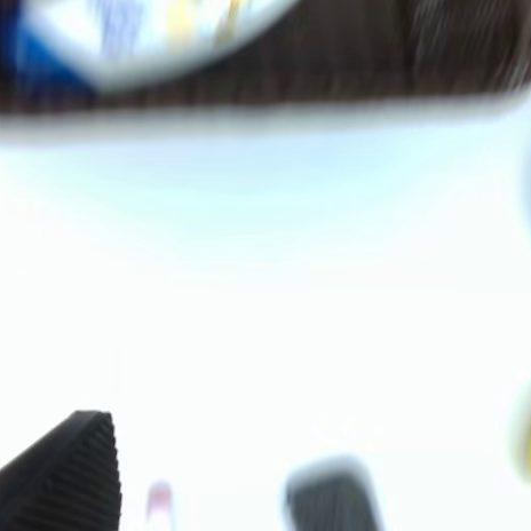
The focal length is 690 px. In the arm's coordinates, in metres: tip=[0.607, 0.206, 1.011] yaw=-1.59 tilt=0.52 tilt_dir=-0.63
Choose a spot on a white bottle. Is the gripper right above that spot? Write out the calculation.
White bottle: at (150, 16)
Spot straight below the gripper: (166, 320)
Offset right in the image ≈ -0.011 m
Offset up in the image ≈ 0.152 m
Image right, in the arm's axes = (cos(yaw), sin(yaw)) = (cos(-1.59), sin(-1.59)) = (-0.019, -1.000)
Image up, in the arm's axes = (-sin(yaw), cos(yaw)) = (1.000, -0.019)
Move = offset right × image right + offset up × image up = -0.011 × (-0.019, -1.000) + 0.152 × (1.000, -0.019) = (0.152, 0.008) m
Goal = tip + move = (0.607, 0.206) + (0.152, 0.008) = (0.759, 0.214) m
Length of the move = √(0.152² + 0.008²) = 0.152 m
Lined up (within 0.02 m)? 0.152 ≥ 0.02, so no
